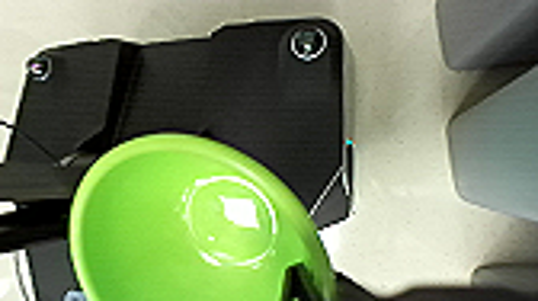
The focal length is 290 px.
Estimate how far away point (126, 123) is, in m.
0.56
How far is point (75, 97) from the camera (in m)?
0.56
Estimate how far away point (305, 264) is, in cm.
12.6
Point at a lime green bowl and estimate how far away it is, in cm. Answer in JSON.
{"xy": [193, 228], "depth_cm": 16.4}
